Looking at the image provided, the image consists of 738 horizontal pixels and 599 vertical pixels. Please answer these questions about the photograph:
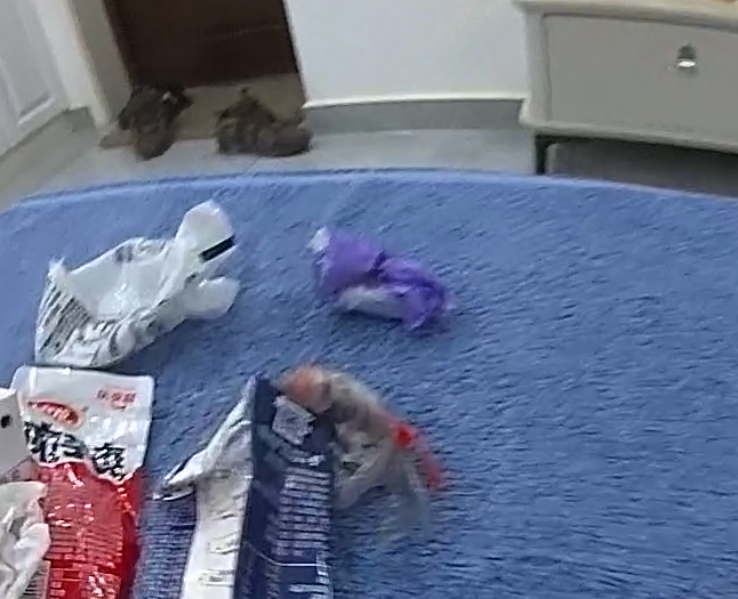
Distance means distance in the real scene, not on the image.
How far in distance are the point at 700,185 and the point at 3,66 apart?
221.2 cm

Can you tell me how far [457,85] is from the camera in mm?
1730

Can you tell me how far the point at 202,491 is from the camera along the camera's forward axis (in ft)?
0.75

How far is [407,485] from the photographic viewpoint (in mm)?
230

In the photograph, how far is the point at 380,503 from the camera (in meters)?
0.24

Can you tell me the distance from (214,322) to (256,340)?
0.03m

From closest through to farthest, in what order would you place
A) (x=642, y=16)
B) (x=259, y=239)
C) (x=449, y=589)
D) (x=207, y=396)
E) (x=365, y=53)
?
(x=449, y=589) → (x=207, y=396) → (x=259, y=239) → (x=642, y=16) → (x=365, y=53)

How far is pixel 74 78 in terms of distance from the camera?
2483 mm

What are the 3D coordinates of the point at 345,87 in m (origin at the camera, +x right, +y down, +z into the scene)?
(-0.057, -0.573, 1.831)

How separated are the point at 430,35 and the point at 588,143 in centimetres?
46.0

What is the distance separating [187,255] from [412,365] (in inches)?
4.42

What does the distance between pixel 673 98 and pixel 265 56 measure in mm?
1609

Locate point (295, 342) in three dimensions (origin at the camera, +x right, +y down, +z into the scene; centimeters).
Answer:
(-3.4, 2.0, 32.6)

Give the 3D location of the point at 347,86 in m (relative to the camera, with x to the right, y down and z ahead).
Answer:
(-0.051, -0.576, 1.832)

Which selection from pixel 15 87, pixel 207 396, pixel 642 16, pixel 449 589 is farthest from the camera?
pixel 15 87

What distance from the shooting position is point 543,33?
1.29 m

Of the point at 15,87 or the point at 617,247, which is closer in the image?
the point at 617,247

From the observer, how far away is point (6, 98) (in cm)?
223.4

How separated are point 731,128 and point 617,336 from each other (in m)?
1.22

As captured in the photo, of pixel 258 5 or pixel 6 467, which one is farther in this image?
pixel 258 5

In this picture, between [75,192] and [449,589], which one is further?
[75,192]

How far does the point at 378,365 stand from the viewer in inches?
11.99

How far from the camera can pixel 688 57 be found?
48.38 inches
